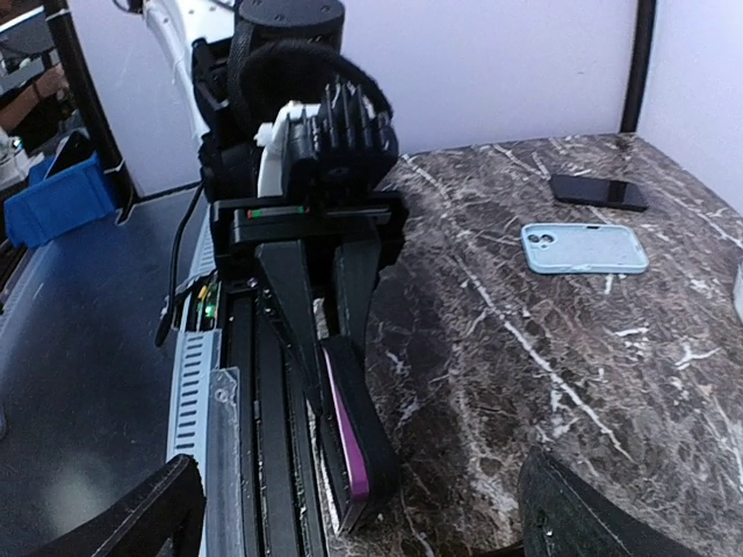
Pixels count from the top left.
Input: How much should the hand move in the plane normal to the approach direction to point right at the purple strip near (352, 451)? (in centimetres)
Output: 0.4 to the left, then 2.7 down
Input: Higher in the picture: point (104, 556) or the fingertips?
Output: The fingertips
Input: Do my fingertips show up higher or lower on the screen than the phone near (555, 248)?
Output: Lower
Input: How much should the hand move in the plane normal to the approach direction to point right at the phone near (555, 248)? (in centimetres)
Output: 22.2 to the right, then 6.2 down
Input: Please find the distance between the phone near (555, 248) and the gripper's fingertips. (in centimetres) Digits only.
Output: 40.5
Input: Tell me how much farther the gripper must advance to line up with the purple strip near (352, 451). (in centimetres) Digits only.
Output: 3.3
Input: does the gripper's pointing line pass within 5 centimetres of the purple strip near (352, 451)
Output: Yep
